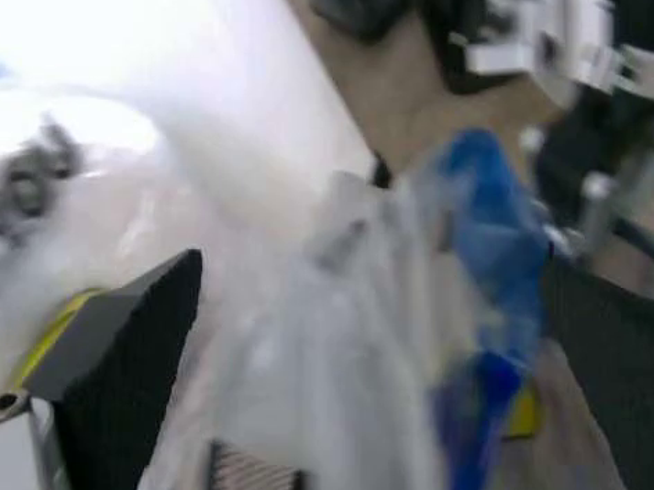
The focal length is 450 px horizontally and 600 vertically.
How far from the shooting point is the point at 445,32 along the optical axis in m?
0.77

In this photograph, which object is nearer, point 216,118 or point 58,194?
point 58,194

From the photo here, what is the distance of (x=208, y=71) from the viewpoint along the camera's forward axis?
1.773 ft

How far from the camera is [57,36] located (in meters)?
0.41

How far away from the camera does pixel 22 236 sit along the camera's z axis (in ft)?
1.08

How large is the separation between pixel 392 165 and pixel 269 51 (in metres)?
0.31

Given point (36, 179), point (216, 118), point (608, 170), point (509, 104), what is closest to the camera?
point (608, 170)

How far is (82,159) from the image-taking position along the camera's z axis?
1.119ft

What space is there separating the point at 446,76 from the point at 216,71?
0.45 meters

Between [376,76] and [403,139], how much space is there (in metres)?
0.23

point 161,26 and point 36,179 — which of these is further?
point 161,26

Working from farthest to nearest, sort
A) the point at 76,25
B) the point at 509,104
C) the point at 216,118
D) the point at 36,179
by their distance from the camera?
1. the point at 509,104
2. the point at 216,118
3. the point at 76,25
4. the point at 36,179

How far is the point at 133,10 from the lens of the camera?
1.547 feet

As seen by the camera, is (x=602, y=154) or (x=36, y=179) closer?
(x=602, y=154)

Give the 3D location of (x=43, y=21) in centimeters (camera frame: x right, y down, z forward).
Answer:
(-25.1, -14.9, 40.1)

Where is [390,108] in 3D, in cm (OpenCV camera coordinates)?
(13.0, -21.2, 94.1)

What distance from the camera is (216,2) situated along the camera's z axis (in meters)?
0.56

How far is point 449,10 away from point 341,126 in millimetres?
224

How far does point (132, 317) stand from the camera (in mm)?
95

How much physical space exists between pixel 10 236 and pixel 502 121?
67.0cm

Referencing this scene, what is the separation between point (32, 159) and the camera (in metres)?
0.33

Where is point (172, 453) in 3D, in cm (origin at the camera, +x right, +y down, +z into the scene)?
(-13.7, 13.8, 39.1)

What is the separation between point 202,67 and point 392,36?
26.09 inches
